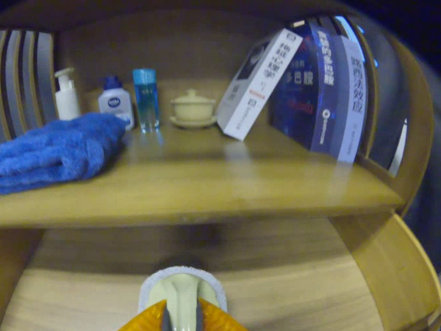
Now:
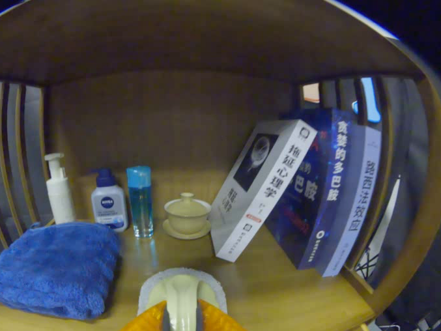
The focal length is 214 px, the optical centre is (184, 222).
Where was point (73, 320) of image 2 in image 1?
[67, 181]
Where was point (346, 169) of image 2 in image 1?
[335, 61]
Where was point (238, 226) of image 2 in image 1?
[242, 101]
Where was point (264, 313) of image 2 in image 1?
[281, 172]
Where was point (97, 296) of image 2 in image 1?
[96, 145]
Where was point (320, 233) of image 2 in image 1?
[326, 113]
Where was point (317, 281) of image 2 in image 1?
[333, 162]
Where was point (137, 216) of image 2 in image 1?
[144, 114]
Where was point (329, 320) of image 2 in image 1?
[354, 189]
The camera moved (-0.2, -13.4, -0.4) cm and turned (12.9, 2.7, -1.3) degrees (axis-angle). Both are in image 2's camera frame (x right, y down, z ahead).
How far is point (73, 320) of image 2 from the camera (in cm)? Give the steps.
Match in image 1: (67, 181)
Lens distortion: too large to triangulate
Estimated depth ≈ 20.0 cm
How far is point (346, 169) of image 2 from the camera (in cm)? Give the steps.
Match in image 1: (335, 61)
Lens distortion: too large to triangulate
Estimated depth ≈ 20.5 cm
